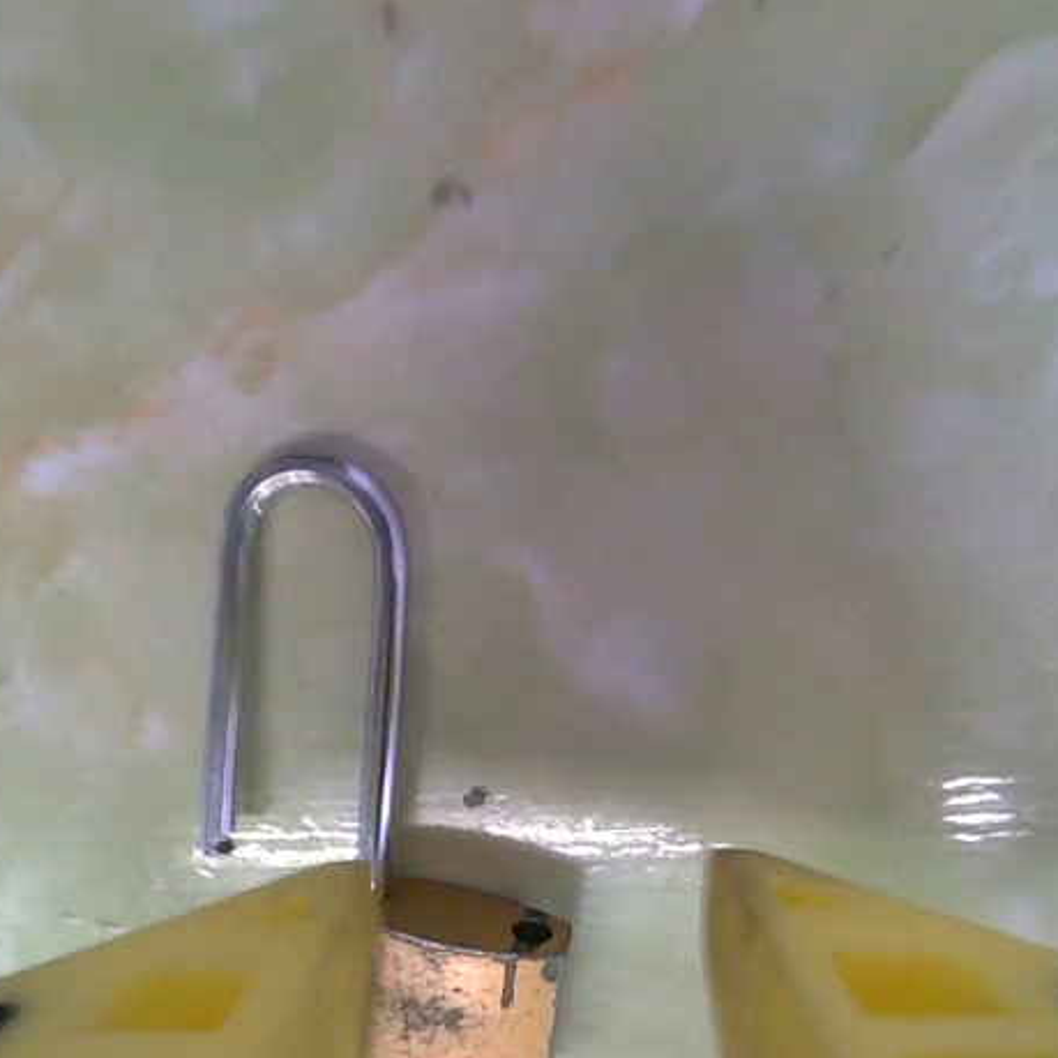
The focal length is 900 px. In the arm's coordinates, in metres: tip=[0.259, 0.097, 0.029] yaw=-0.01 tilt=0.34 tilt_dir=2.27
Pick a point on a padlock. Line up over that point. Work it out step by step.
Padlock: pixel (469, 971)
Spot straight below the gripper: (574, 814)
Offset right in the image ≈ -0.011 m
Offset up in the image ≈ -0.014 m
Image right, in the arm's axes = (cos(yaw), sin(yaw)) = (cos(-0.01), sin(-0.01)) = (1.000, -0.010)
Image up, in the arm's axes = (-sin(yaw), cos(yaw)) = (0.010, 1.000)
Move = offset right · image right + offset up · image up = -0.011 · (1.000, -0.010) + (-0.014) · (0.010, 1.000) = (-0.011, -0.014) m
New position = tip + move = (0.259, 0.097) + (-0.011, -0.014) = (0.248, 0.083) m
Length of the move = √((-0.011)² + (-0.014)²) = 0.018 m
Lined up before moving (within 0.02 m)? 0.018 < 0.02, so yes
